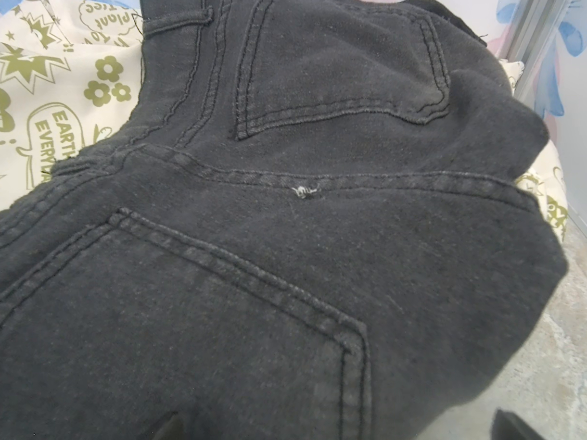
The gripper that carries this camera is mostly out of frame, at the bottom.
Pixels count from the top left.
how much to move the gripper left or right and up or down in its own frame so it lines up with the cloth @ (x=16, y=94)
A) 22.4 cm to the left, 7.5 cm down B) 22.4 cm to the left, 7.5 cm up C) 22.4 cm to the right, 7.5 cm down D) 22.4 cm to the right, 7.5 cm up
B
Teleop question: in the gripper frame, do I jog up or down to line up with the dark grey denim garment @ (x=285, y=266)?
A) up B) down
A
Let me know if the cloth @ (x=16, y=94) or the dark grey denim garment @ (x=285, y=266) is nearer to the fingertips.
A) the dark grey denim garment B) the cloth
A
